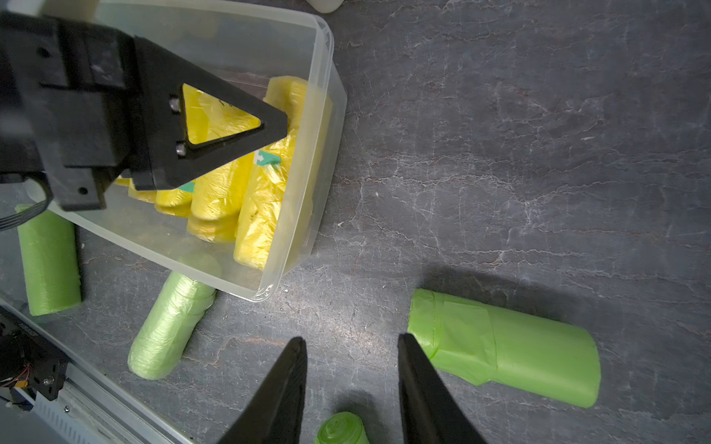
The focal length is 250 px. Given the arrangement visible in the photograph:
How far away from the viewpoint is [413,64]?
0.238 m

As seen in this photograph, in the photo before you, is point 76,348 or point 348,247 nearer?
point 348,247

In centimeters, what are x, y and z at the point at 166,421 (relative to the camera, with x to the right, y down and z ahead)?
(-24.7, 25.9, 33.4)

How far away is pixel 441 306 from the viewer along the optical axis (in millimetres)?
198

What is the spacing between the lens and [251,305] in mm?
293

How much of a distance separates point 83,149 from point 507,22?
0.984ft

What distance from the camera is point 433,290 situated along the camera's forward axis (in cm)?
23.5

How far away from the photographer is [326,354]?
0.875 ft

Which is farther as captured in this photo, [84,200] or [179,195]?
[179,195]

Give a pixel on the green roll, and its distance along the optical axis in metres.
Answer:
[507, 346], 0.180 metres

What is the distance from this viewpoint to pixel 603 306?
0.200 metres

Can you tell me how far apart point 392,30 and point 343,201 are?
0.163 metres

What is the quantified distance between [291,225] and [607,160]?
25.3 centimetres

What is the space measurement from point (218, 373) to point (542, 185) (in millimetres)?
399

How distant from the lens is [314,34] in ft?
0.568

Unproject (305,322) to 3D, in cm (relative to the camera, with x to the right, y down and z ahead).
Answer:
(-4.9, 11.1, 27.3)

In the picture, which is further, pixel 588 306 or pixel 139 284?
pixel 139 284

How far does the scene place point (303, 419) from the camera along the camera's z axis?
0.902ft
